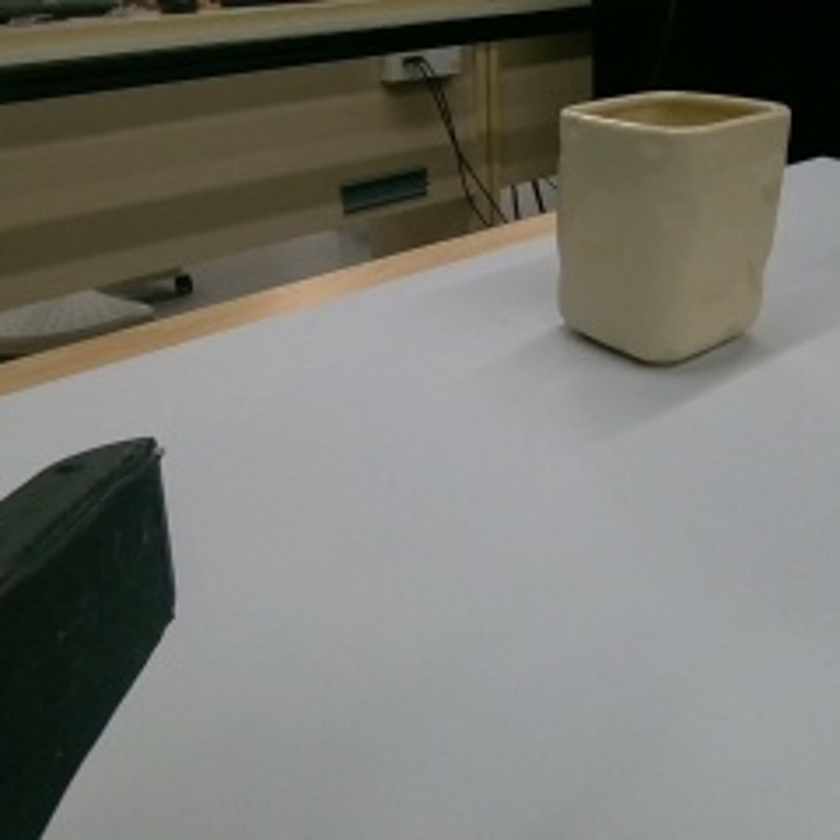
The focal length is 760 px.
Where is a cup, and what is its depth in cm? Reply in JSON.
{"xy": [673, 155], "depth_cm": 30.1}
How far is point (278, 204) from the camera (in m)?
1.491
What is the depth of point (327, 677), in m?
0.211
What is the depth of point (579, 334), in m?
0.394
